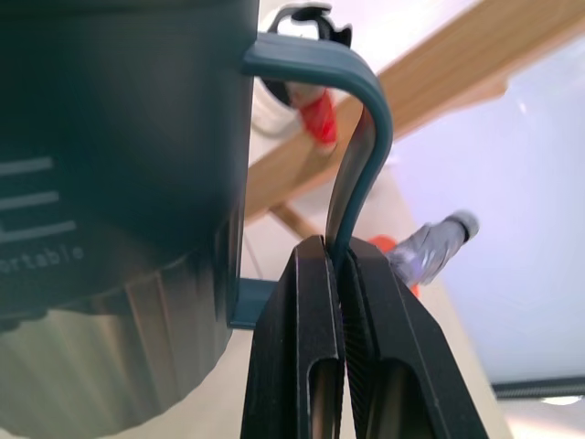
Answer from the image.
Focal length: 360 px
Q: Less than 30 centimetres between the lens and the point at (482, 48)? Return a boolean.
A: true
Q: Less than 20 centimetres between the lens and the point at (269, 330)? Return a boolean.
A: true
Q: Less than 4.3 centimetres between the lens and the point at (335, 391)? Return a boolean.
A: false
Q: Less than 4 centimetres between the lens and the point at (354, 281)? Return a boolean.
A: false
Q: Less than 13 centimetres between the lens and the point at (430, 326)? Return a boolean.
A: true
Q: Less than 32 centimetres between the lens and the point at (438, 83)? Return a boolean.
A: true
